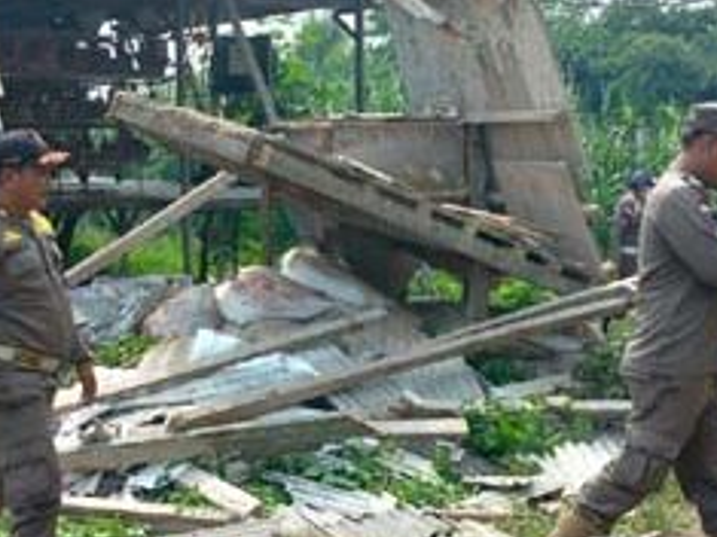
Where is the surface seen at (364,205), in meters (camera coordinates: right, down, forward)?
(0.04, -0.43, 9.19)

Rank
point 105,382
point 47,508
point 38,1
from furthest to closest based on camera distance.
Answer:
1. point 38,1
2. point 105,382
3. point 47,508

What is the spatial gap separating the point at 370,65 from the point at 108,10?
610 inches

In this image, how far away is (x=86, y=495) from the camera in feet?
22.7

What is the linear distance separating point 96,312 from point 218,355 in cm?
215

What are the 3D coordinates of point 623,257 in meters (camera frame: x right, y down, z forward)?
(2.93, -0.12, 14.85)

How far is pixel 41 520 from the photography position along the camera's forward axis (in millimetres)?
4829

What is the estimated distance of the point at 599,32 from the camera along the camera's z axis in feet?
131

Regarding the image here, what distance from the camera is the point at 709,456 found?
17.9 feet

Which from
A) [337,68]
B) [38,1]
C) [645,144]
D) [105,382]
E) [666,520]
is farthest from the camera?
[337,68]

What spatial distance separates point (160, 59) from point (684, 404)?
31.9 ft

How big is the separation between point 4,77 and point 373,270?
4782 millimetres

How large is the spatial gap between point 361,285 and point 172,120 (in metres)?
2.05

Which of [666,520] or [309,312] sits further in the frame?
[309,312]

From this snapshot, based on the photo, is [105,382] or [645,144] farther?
[645,144]

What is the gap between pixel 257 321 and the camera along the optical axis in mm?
9274

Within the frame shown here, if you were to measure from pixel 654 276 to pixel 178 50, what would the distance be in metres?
9.13

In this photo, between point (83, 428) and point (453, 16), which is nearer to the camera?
point (83, 428)

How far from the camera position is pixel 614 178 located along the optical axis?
24.9 m

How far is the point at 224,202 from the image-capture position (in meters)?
14.0

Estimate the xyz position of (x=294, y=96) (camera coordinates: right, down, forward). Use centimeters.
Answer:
(-92, -245, 1889)

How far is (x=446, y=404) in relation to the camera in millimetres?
8639

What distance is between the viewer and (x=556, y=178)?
9907 millimetres
